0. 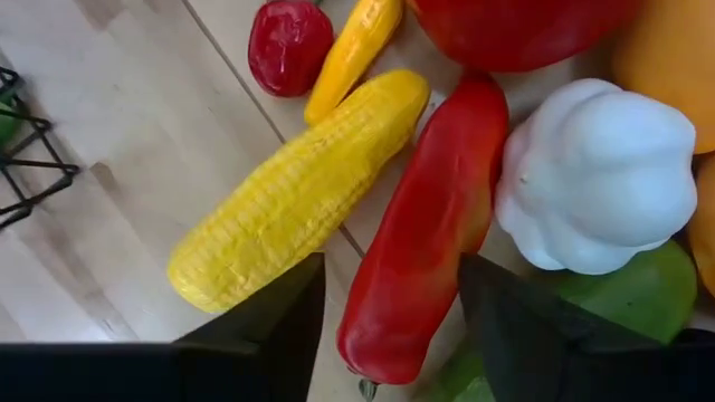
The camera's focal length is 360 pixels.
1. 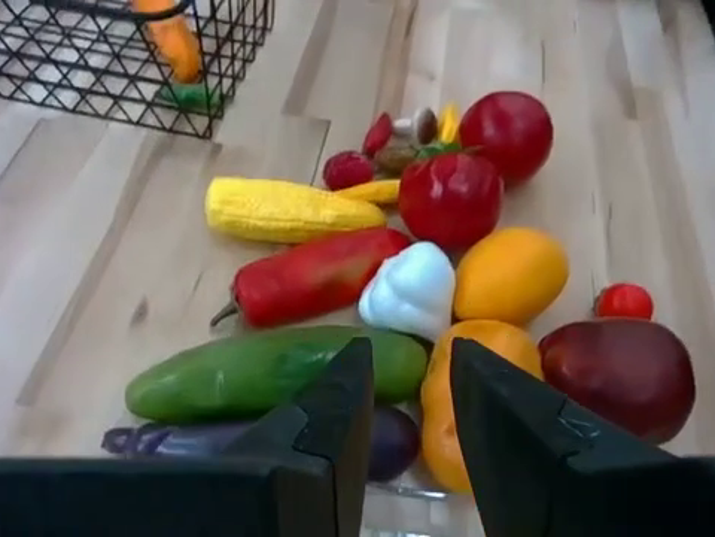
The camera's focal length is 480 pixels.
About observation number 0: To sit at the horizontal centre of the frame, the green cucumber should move left.
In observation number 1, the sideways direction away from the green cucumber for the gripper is right.
